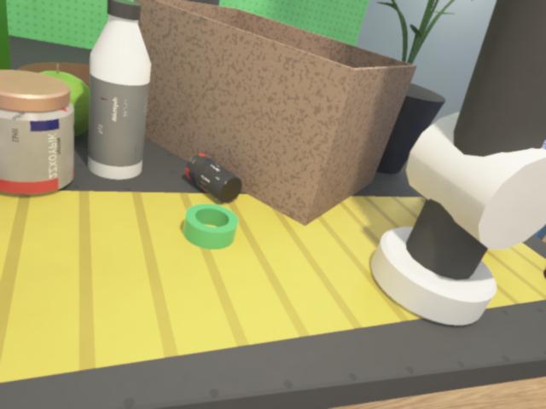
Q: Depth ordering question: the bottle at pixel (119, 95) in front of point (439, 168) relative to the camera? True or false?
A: false
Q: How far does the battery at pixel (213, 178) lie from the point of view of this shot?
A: about 43.7 centimeters
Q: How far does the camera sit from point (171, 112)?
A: about 51.1 centimeters
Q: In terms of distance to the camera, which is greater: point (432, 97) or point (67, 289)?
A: point (432, 97)
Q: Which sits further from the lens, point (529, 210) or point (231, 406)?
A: point (529, 210)
